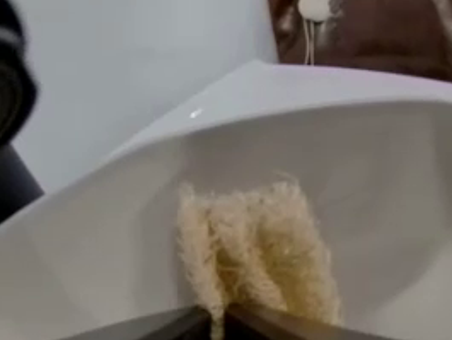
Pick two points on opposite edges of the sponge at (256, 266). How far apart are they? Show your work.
Real span ≈ 6.3 cm
Endpoints: (190, 286), (326, 246)
Apparent span = √((326 - 190)² + (286 - 246)²) = 142 px
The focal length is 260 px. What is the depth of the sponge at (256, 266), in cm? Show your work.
Distance from the camera = focal length × real span / apparent span = 260 × 6.3 / 142 = 11.5 cm
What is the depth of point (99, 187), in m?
0.098
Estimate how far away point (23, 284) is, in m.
0.083
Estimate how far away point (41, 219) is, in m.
0.088
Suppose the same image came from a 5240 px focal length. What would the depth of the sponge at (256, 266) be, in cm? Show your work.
Distance from the camera = focal length × real span / apparent span = 5240 × 6.3 / 142 = 232.5 cm
